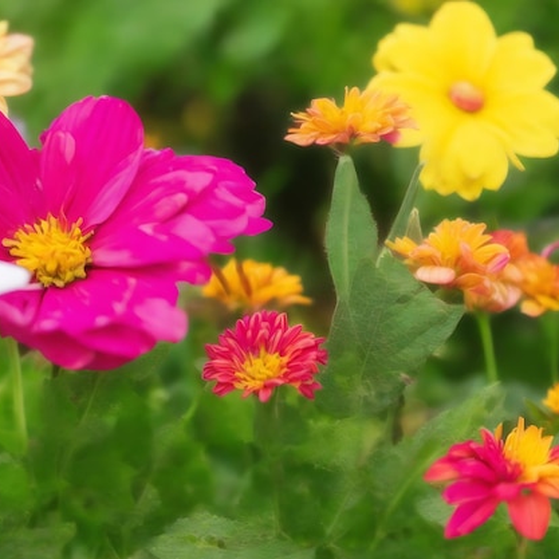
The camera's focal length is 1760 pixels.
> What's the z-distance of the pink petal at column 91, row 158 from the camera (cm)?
Around 38 centimetres.
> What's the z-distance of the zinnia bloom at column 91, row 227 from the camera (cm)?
Around 38 centimetres.
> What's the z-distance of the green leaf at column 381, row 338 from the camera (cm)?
Around 38 centimetres.
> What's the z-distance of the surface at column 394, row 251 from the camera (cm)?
Around 39 centimetres.
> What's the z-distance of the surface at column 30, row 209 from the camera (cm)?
Around 39 centimetres.
